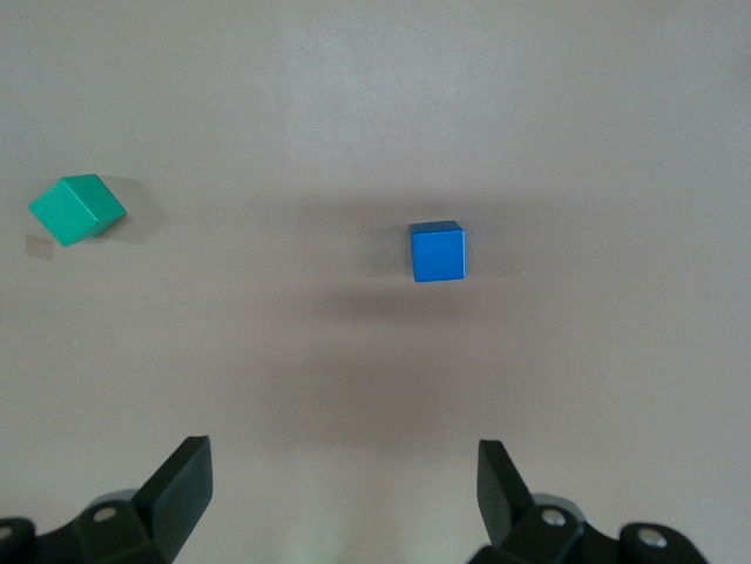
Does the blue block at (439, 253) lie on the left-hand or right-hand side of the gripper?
Right
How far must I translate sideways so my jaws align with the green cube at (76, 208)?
27.3 centimetres left
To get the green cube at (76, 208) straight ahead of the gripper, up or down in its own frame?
Up
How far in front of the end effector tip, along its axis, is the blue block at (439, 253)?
27.8 centimetres
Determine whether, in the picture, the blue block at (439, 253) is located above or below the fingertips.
Above
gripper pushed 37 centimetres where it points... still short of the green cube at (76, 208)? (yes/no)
No
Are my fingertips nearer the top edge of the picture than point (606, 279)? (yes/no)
No
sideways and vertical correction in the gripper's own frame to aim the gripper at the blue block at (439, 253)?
7.1 centimetres right, 5.7 centimetres up
